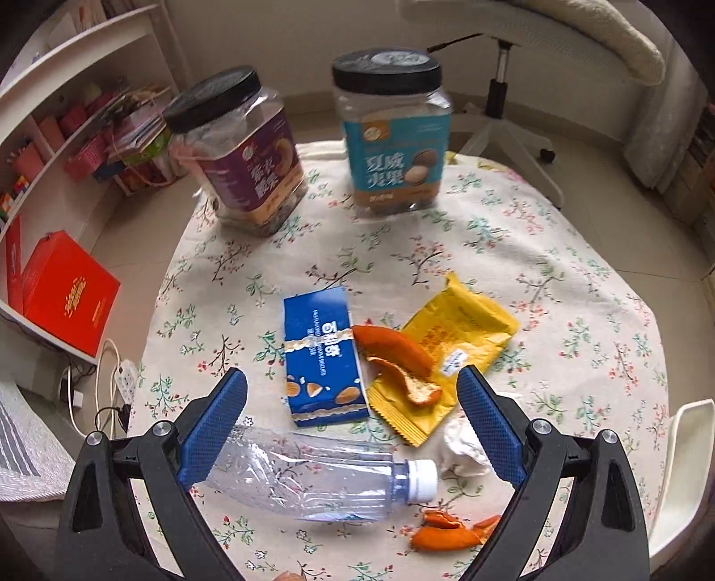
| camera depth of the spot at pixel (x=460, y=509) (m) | 0.15 |
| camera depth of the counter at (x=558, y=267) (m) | 0.22 |
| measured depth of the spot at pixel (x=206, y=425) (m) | 0.07 |
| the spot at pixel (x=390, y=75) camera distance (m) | 0.15 |
